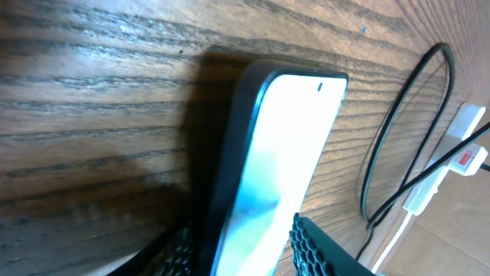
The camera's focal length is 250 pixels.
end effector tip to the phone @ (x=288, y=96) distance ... 0.053 meters
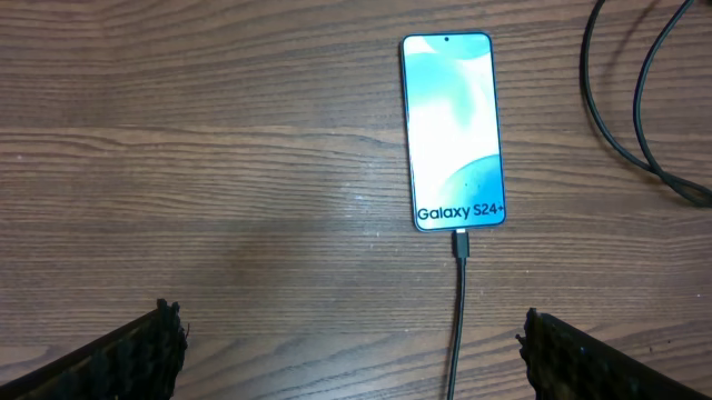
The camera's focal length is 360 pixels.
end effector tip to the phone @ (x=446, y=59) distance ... 0.255 meters
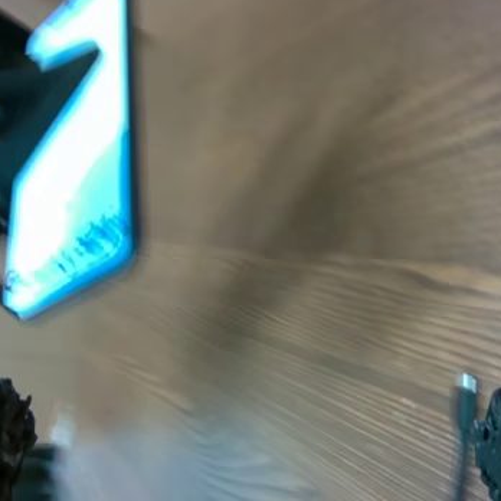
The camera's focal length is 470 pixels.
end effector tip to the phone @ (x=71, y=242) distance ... 0.104 meters
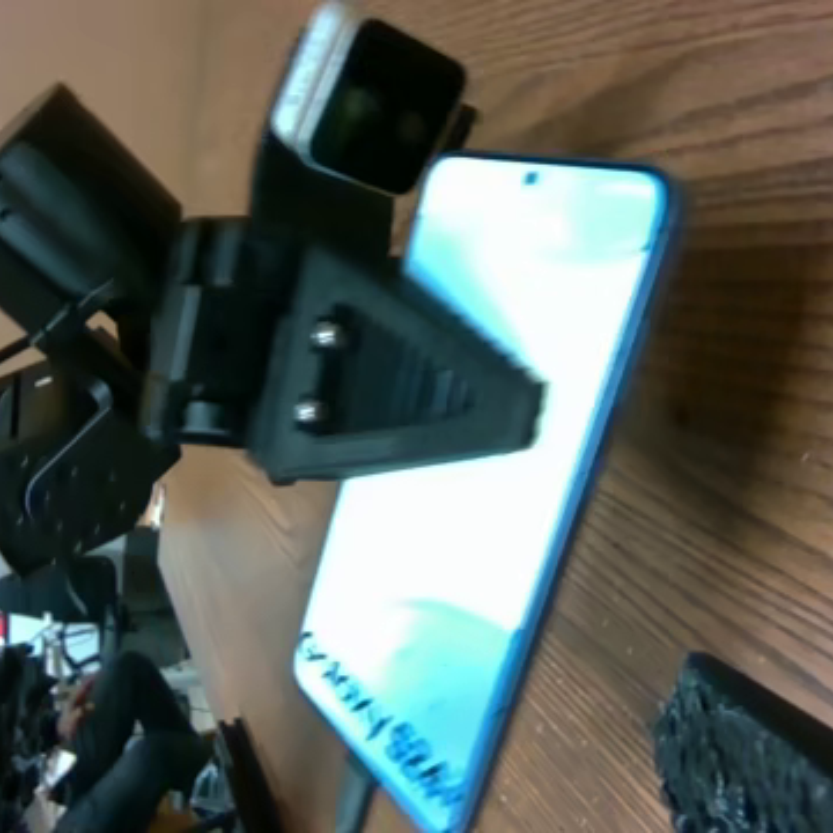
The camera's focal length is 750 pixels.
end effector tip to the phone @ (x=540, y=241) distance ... 0.106 meters
